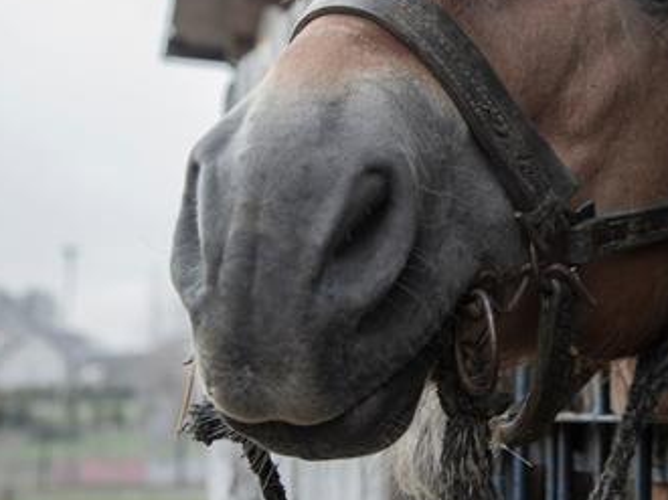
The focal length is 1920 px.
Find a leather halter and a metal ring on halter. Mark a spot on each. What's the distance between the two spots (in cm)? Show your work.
Leather halter: at (539, 179), depth ~ 116.9 cm
Metal ring on halter: at (476, 345), depth ~ 113.2 cm
Gap in the image plane ~ 10.2 cm
Depth gap = 116.9 - 113.2 = 3.7 cm
Distance = sqrt(gap in the image plane**2 + depth gap**2) = sqrt(10.2**2 + 3.7**2) = 10.9 cm
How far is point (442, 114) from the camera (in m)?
1.123
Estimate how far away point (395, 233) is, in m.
1.066
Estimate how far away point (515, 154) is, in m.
1.155
